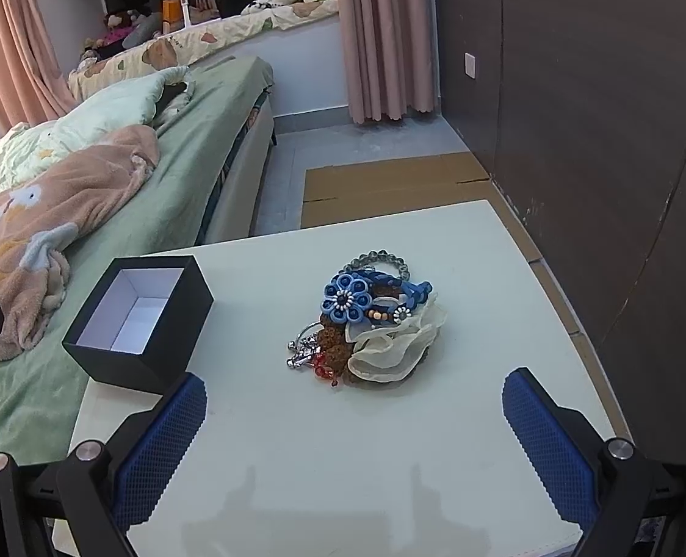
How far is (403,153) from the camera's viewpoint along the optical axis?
4.928 ft

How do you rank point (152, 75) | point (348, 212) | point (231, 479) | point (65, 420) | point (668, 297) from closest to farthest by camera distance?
point (231, 479), point (65, 420), point (668, 297), point (152, 75), point (348, 212)

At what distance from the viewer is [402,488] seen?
218mm

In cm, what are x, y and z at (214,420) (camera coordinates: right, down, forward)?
(-10.3, 11.4, 27.3)

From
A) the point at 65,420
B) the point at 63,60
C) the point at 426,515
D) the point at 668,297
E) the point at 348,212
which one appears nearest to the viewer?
the point at 426,515

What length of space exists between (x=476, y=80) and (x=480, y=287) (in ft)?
3.880

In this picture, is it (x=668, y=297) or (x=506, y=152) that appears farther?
(x=506, y=152)

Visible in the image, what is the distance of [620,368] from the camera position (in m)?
0.623

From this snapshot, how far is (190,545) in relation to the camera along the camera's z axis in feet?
0.647

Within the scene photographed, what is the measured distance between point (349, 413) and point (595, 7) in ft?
2.679

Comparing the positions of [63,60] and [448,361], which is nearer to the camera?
[448,361]

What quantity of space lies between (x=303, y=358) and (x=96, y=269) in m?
0.352

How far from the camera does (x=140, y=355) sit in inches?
9.90

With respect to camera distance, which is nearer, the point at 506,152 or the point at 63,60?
the point at 506,152

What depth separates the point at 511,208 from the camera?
1134mm

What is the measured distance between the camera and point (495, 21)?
89.9cm

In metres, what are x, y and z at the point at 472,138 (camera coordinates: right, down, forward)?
(0.523, -0.568, 1.387)

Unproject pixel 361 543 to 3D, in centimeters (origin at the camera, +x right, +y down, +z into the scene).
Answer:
(1.0, 16.8, 19.4)

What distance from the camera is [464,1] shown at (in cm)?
106.4

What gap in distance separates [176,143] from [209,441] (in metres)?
0.714

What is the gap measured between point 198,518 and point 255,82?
1.449 m

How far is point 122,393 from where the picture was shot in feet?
0.971

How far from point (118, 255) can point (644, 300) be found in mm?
888
